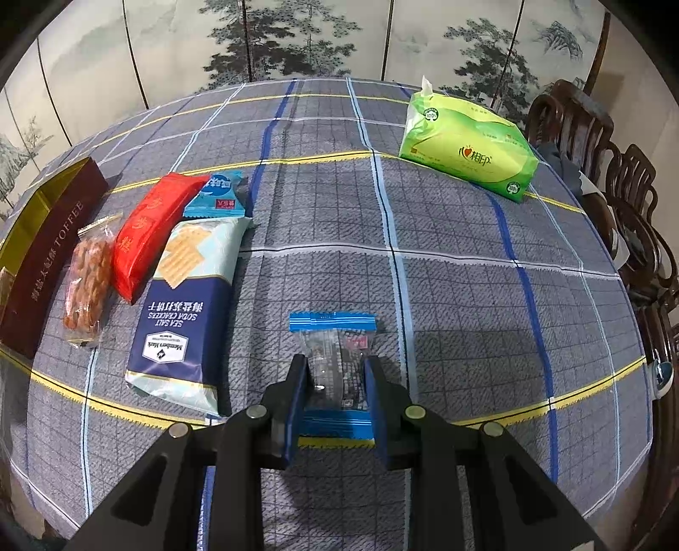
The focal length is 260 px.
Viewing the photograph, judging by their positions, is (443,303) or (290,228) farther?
(290,228)

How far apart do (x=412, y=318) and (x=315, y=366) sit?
0.204 ft

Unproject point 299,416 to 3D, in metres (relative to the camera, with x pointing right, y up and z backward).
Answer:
(-0.013, -0.045, -0.087)

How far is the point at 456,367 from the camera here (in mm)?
129

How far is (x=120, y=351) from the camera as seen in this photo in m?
0.123

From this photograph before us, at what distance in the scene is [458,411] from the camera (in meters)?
0.118

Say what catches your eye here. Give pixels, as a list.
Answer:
- clear blue-edged packet [333,365]

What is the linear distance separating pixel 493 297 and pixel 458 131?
150 mm

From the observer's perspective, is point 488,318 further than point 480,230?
No

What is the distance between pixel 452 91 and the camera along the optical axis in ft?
2.422

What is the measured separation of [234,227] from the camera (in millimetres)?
153

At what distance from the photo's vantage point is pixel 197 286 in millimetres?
131

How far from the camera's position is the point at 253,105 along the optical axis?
11.73 inches

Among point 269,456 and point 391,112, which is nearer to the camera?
point 269,456

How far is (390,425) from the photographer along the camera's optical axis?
7.2cm

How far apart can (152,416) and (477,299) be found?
0.687 ft

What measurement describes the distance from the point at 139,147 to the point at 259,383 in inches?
15.01

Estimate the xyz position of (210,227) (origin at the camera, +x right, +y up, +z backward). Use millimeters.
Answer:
(-80, 43, -151)
